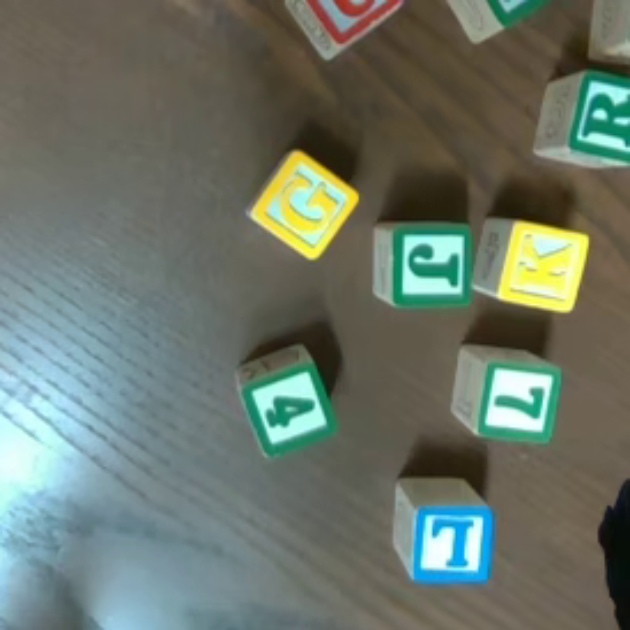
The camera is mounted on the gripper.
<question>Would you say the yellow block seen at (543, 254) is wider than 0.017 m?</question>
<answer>yes</answer>
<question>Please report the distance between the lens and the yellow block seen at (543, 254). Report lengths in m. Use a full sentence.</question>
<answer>The estimated depth of the yellow block seen at (543, 254) from the camera is 0.275 m.</answer>
